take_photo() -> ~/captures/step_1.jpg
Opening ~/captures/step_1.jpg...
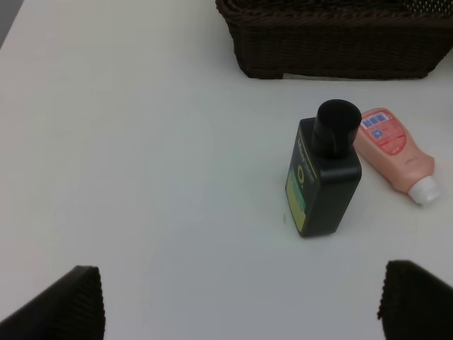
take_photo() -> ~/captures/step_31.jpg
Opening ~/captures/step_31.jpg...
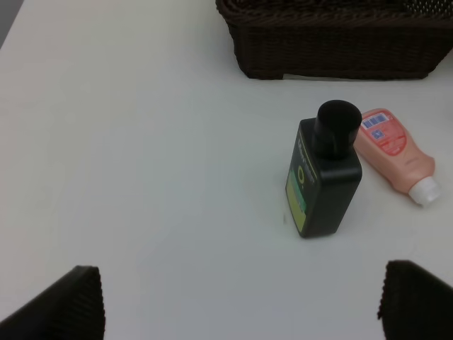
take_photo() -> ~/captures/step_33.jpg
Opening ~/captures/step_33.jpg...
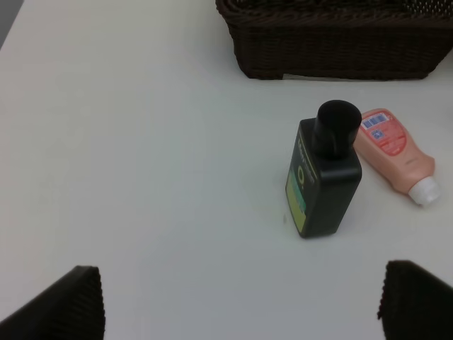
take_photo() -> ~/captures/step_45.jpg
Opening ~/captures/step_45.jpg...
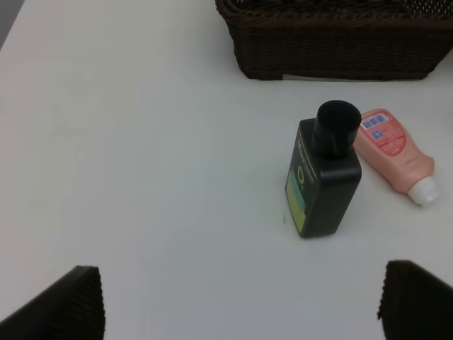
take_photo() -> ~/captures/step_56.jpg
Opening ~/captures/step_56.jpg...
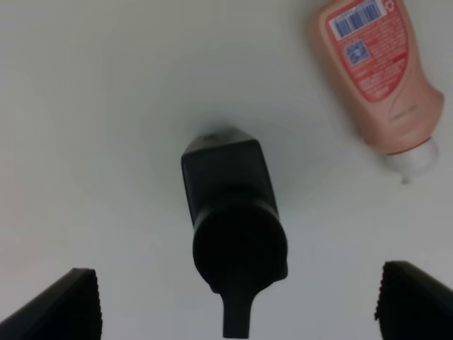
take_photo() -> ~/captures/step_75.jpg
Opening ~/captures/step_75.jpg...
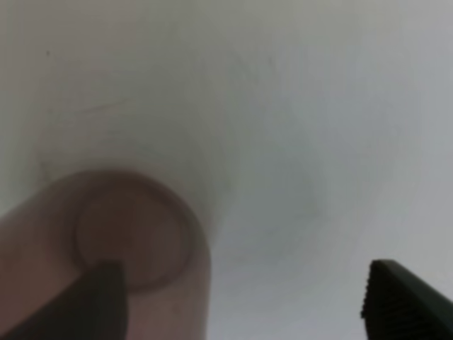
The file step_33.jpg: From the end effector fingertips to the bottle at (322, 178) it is 21.8 cm.
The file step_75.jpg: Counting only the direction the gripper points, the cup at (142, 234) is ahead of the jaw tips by 3.6 cm.
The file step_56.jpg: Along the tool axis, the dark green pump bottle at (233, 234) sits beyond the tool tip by 1.3 cm.
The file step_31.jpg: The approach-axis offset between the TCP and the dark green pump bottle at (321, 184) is 19.8 cm.
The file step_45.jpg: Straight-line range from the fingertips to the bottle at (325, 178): 21.9 cm.
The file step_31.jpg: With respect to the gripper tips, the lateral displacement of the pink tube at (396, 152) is 16.5 cm right.
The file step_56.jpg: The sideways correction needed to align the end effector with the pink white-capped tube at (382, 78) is 7.8 cm right.
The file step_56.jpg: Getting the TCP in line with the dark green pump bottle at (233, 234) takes 0.2 cm left and 0.6 cm up.
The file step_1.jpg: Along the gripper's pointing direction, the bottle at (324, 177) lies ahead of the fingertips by 19.9 cm.
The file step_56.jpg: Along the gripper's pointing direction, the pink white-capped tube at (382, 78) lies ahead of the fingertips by 12.7 cm.
